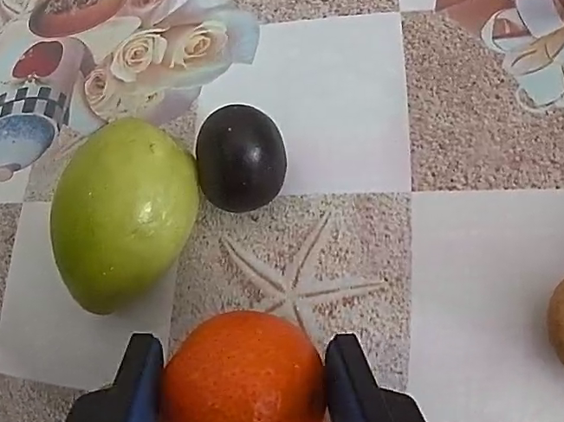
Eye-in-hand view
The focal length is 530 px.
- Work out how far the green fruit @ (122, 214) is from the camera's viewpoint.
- 12.7 cm
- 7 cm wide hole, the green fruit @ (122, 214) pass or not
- Yes
